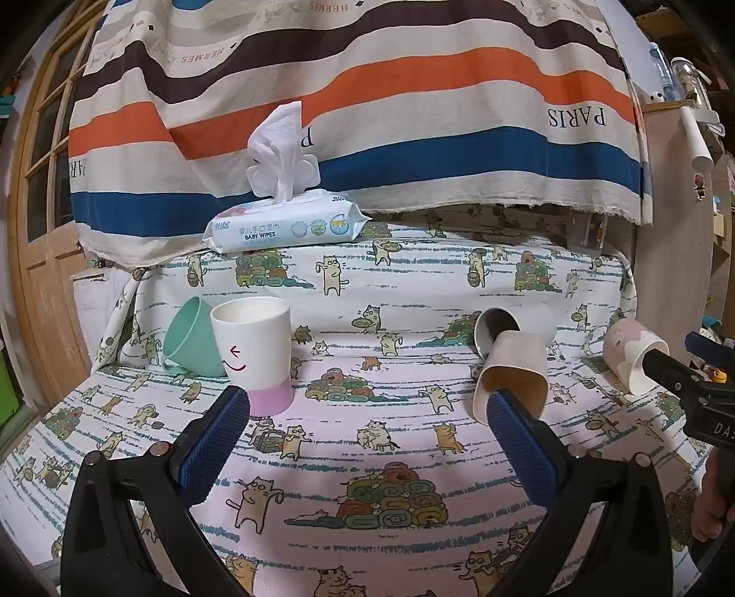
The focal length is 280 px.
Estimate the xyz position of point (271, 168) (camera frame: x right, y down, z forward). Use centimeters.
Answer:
(-12.6, -18.4, 33.1)

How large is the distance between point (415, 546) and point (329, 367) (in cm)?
24.4

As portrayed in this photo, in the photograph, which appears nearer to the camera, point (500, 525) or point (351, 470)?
point (500, 525)

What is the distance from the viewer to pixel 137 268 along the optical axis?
1.025 ft

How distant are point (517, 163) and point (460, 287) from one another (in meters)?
0.190

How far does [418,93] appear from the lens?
31.9 centimetres

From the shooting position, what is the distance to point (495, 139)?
303 mm

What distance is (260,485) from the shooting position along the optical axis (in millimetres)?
174

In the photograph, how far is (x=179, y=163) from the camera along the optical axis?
306mm

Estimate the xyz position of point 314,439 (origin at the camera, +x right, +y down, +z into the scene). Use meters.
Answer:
(-0.046, 0.119, 0.229)

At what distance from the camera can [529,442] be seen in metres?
0.070

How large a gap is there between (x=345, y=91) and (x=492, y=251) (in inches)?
12.63

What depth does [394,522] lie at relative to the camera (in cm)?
14.8

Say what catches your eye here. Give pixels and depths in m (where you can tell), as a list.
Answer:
- striped hanging cloth (368, 92): 0.326 m
- pink-patterned cup (632, 358)
- beige cup (512, 377)
- white cup (499, 329)
- wooden door (42, 230)
- green cup (191, 340): 0.279 m

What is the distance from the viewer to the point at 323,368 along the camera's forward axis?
1.129 feet

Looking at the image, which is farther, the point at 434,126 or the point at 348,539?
the point at 434,126

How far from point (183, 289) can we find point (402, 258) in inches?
12.39

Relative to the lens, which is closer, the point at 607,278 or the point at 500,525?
the point at 500,525
